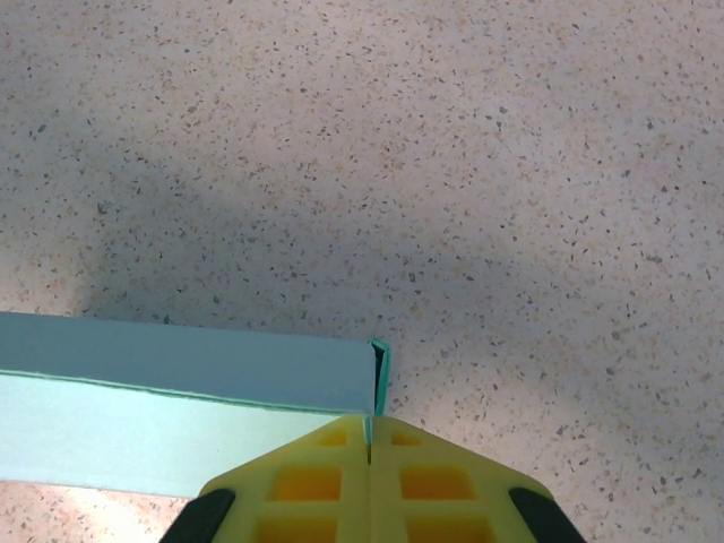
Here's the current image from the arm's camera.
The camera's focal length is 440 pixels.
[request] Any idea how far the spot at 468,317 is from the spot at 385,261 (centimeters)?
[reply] Best guess: 5 centimeters.
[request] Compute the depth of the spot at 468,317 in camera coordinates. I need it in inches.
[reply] Close to 8 inches.
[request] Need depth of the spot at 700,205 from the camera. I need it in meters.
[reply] Its depth is about 0.22 meters.
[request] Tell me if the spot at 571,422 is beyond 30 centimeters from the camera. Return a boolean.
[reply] false
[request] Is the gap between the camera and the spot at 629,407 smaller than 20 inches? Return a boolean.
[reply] true
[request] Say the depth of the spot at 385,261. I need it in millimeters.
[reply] Roughly 222 millimeters from the viewpoint.
